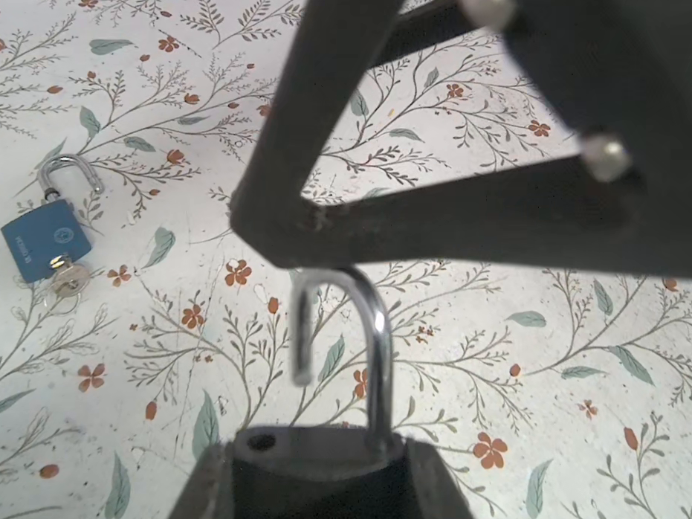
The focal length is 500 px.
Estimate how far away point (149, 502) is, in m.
0.23
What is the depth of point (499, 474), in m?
0.27
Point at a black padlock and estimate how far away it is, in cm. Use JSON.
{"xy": [318, 479], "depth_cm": 8.5}
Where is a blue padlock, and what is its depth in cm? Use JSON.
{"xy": [45, 238], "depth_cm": 28.5}
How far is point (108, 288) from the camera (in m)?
0.29
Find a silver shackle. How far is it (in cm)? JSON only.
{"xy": [377, 430], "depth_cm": 9.7}
